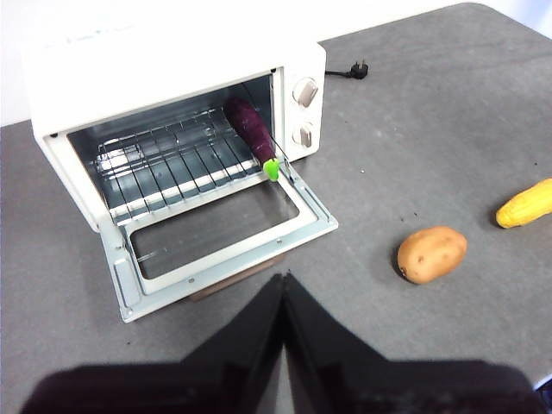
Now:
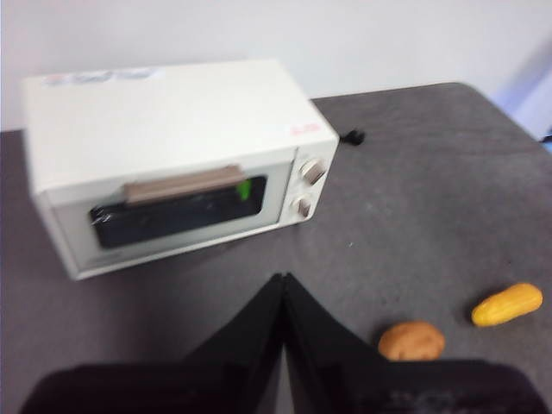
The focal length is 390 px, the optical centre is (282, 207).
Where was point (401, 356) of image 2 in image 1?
[420, 260]
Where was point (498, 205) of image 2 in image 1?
[518, 112]
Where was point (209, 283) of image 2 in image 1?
[223, 222]
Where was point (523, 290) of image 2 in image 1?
[550, 183]
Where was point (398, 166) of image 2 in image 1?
[406, 91]
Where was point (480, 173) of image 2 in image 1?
[496, 85]
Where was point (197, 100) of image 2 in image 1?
[181, 39]
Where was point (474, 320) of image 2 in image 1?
[500, 221]
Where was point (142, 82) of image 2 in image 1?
[127, 33]
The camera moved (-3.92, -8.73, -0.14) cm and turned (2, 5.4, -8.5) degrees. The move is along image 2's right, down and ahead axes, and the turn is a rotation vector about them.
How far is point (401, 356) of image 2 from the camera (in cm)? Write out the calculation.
Match in image 1: (420, 260)
Lens distortion: small
Without the rotation = (420, 260) rotated by (-2, -5.4, 8.5) degrees = (371, 289)
Shift in y = 289 - 356 = -67 px
Pixels from centre = 289 - 207 = 82 px
Depth = (focal length · move down - pixels from centre · move ahead) / shift = (390 · (-8.73) - 82 · (-0.14)) / (-67) = (-3404.7 - (-11.48)) / (-67) = -3393.22 / (-67) = 50.6 cm
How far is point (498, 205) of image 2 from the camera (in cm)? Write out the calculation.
Match in image 1: (518, 112)
Lens distortion: small
Without the rotation = (518, 112) rotated by (-2, -5.4, 8.5) degrees = (479, 162)
Shift in y = 162 - 205 = -43 px
Pixels from centre = 162 - 207 = -45 px
Depth = (focal length · move down - pixels from centre · move ahead) / shift = (390 · (-8.73) - (-45) · (-0.14)) / (-43) = (-3404.7 - 6.3) / (-43) = -3411 / (-43) = 79.3 cm
